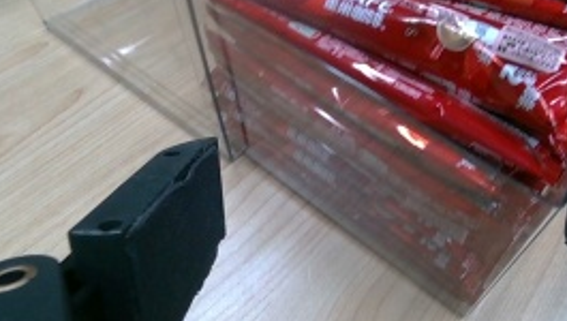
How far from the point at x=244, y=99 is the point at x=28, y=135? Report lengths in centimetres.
About 14 centimeters.
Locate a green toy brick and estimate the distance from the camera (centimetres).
Not in frame.
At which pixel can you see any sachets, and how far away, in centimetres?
x=433, y=33, 14 centimeters
